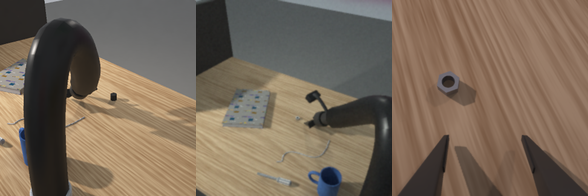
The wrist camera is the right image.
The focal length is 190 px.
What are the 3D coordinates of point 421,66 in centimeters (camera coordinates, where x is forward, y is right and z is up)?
(15.6, -5.8, 2.6)

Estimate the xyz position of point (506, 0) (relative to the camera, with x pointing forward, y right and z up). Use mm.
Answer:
(190, 16, 96)

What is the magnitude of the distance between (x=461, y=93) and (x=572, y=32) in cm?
11.7

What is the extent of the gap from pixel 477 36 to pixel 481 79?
0.139ft

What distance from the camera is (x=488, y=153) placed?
5.55 inches

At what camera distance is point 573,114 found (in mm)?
159

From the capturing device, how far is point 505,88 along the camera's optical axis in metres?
0.159

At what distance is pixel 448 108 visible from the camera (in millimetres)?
148

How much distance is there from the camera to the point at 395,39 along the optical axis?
161 mm

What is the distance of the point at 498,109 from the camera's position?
0.153 m

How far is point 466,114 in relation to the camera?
148 millimetres

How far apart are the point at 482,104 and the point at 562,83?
69 millimetres

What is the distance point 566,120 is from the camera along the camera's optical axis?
15.7cm

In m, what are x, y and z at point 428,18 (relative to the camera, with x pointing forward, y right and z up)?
(0.173, -0.057, 0.074)

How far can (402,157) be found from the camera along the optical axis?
0.432ft
